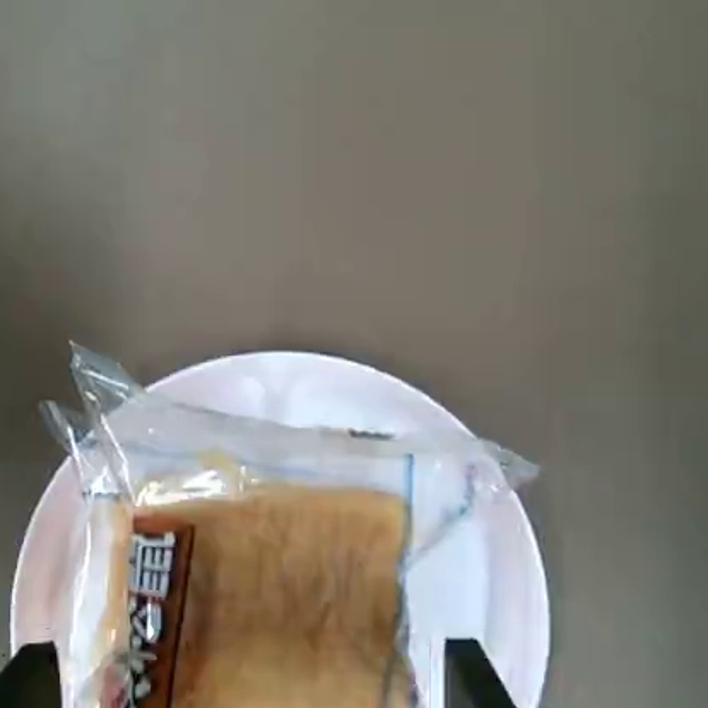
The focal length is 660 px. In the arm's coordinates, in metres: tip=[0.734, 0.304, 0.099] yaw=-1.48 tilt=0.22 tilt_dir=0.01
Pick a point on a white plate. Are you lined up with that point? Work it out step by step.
White plate: pixel (295, 389)
Going straight down, the gripper lands at: (260, 629)
Error right in the image: about 0.011 m
Error up in the image: about 0.072 m
Image right, in the arm's axes = (cos(yaw), sin(yaw)) = (cos(-1.48), sin(-1.48)) = (0.091, -0.996)
Image up, in the arm's axes = (-sin(yaw), cos(yaw)) = (0.996, 0.091)
Move = error right * image right + error up * image up = 0.011 * (0.091, -0.996) + 0.072 * (0.996, 0.091) = (0.073, -0.004) m
Target = tip + move = (0.734, 0.304) + (0.073, -0.004) = (0.807, 0.300) m
Length of the move = sqrt(0.073^2 + (-0.004)^2) = 0.073 m
Lined up (within 0.02 m)? 0.073 >= 0.02, so no
